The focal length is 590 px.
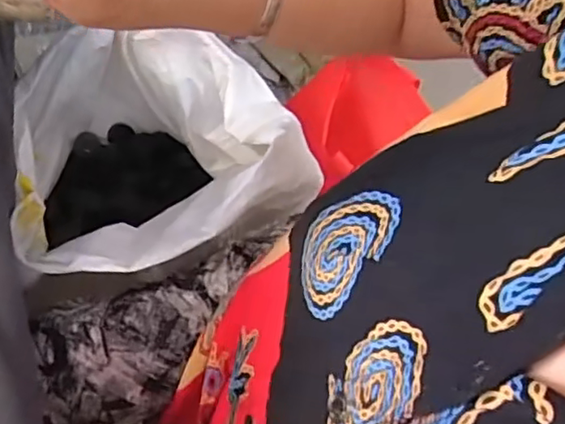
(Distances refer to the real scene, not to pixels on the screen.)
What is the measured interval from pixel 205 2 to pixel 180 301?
243 millimetres

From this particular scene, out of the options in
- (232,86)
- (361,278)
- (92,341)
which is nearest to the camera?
(361,278)

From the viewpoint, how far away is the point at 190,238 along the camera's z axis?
1.481ft

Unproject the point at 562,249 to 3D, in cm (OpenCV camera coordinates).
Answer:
(8.7, 1.1, 21.8)

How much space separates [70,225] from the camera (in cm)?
64.5

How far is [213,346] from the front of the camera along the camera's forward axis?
0.45 meters

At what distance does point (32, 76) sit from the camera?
598 millimetres

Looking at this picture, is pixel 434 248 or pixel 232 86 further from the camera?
pixel 232 86

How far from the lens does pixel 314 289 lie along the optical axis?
0.33 meters

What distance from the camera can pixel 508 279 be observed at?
0.760ft

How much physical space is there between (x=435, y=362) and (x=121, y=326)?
0.26 m

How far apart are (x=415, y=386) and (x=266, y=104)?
1.341 ft

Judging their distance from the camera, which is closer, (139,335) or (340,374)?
(340,374)

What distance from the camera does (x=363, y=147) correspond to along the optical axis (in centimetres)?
78.9

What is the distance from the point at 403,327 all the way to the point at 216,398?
233 mm

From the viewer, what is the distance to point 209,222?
0.46m

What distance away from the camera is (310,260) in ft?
1.10

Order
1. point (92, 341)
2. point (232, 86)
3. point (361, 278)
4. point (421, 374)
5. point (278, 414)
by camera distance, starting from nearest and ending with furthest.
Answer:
point (421, 374) → point (361, 278) → point (278, 414) → point (92, 341) → point (232, 86)

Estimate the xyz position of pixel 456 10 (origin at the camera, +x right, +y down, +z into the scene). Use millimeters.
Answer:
(95, -116, 354)

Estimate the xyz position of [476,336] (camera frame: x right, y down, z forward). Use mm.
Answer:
(67, 44, 240)

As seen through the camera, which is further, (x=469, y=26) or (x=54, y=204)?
(x=54, y=204)

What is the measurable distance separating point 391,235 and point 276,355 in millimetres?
122

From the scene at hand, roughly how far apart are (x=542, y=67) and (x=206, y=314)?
29.4 cm
